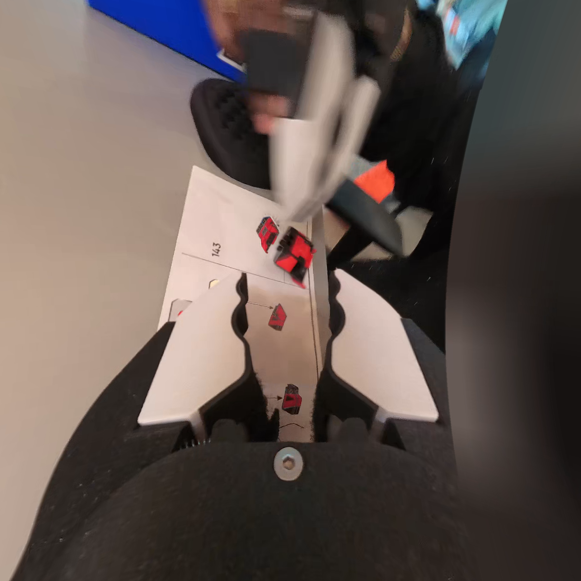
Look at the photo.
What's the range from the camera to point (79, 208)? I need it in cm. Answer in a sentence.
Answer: From the viewpoint of this photo, point (79, 208) is 15.8 centimetres away.
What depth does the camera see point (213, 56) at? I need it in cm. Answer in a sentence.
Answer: Along the camera's viewing axis, point (213, 56) is 27.2 centimetres out.
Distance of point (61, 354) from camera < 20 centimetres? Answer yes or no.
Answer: yes
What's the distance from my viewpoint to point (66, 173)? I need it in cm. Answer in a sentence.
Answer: The z-distance from the camera to point (66, 173) is 16.1 centimetres.
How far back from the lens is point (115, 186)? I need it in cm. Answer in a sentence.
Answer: The distance between the camera and point (115, 186) comes out to 17.5 centimetres.
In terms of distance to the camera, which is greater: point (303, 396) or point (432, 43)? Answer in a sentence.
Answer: From the camera's viewpoint, the farther of point (303, 396) and point (432, 43) is point (432, 43).
